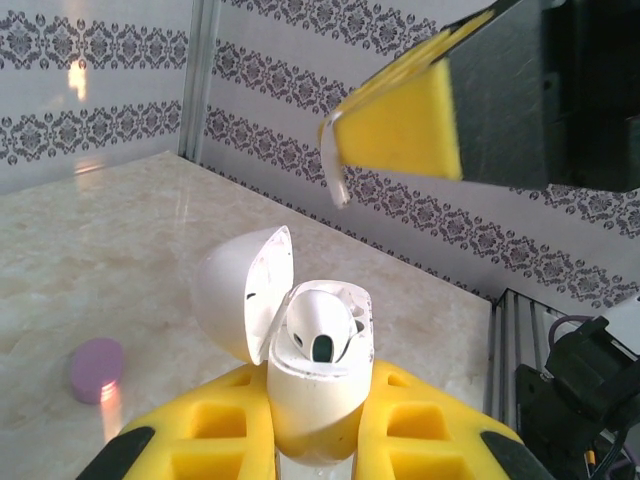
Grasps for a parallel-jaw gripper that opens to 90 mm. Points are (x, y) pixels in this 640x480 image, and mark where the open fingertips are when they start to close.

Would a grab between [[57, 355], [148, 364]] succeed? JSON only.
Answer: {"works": true}

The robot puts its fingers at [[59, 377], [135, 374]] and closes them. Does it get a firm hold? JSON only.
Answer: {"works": true}

